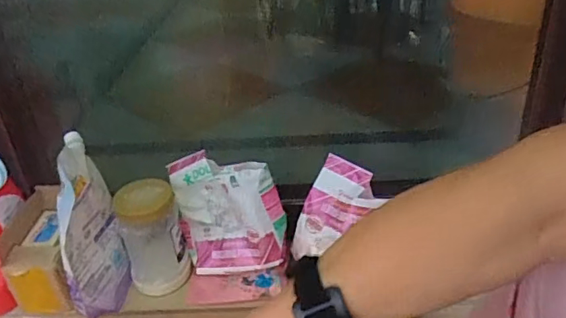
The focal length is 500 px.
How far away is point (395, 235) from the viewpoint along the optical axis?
12.25 inches

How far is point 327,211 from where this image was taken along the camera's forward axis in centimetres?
82.6

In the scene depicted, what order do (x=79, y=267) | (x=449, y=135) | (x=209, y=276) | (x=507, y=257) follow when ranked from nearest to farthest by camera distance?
(x=507, y=257) < (x=79, y=267) < (x=209, y=276) < (x=449, y=135)

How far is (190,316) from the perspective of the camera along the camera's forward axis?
82.8cm

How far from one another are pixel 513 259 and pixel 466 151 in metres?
0.929

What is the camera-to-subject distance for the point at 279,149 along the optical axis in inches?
47.63

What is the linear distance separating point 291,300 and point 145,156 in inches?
38.33

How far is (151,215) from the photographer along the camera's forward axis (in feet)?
2.580

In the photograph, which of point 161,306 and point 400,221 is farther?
point 161,306

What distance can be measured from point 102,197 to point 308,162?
515mm

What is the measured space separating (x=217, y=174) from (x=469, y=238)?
0.557 metres

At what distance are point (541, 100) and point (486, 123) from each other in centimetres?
37.5

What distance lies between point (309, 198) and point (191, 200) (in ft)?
0.653

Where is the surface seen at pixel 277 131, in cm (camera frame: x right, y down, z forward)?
(-1.7, -9.0, 167.0)

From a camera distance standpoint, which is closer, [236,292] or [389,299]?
[389,299]

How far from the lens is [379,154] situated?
1.171 m

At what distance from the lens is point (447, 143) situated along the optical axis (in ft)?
3.836

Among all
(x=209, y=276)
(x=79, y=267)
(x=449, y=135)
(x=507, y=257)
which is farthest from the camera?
(x=449, y=135)

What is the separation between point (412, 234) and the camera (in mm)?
307

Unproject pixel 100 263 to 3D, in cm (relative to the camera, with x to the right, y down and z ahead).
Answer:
(-29.6, 16.9, 81.6)

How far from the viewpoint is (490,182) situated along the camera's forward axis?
293mm

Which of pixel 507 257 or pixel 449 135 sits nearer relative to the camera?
pixel 507 257

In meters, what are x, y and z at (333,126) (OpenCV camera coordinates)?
(0.165, -0.106, 1.632)
